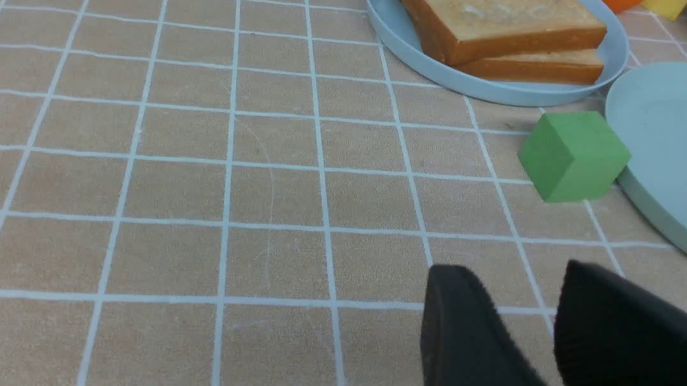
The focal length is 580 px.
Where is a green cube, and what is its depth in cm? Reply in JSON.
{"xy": [573, 155], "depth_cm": 27.4}
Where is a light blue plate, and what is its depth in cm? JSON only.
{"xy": [528, 94], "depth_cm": 33.3}
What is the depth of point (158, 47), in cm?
33.0
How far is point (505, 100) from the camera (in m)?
0.340
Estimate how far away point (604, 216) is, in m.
0.295
